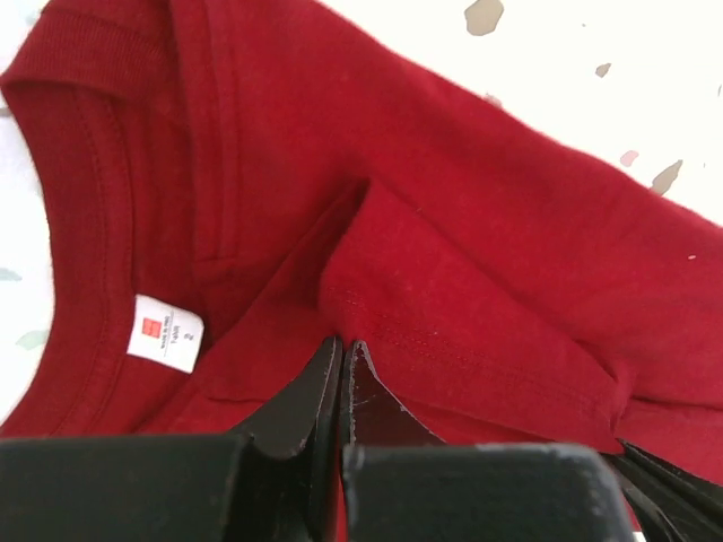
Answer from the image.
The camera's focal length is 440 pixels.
Which is it in the photo: is the red cloth seen at [250, 168] up or down from the little white label?
up
Does the little white label measure narrower than 10 mm?
nope
